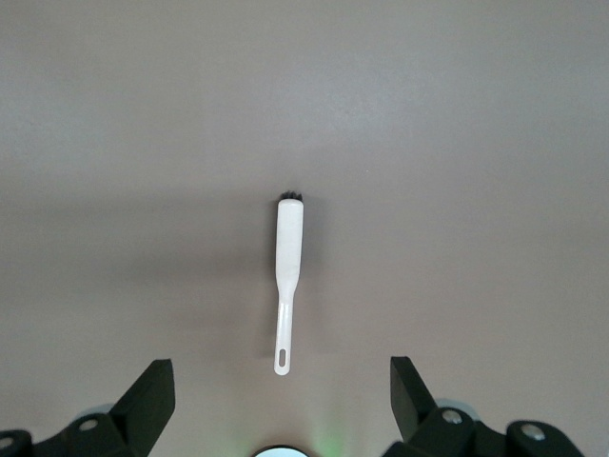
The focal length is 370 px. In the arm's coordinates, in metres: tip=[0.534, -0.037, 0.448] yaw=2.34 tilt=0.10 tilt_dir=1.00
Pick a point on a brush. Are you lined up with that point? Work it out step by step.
Brush: at (290, 208)
Spot straight below the gripper: (290, 212)
Gap right in the picture ~ 0.000 m
Gap up in the picture ~ 0.006 m
Picture right, in the arm's axes = (cos(yaw), sin(yaw)) = (cos(2.34), sin(2.34)) = (-0.696, 0.718)
Picture up, in the arm's axes = (-sin(yaw), cos(yaw)) = (-0.718, -0.696)
Move = gap right * picture right + gap up * picture up = 0.000 * (-0.696, 0.718) + 0.006 * (-0.718, -0.696) = (-0.004, -0.004) m
Target = tip + move = (0.534, -0.037) + (-0.004, -0.004) = (0.530, -0.041) m
Length of the move = sqrt((-0.004)**2 + (-0.004)**2) = 0.006 m
Lined up (within 0.02 m)? 0.006 < 0.02, so yes
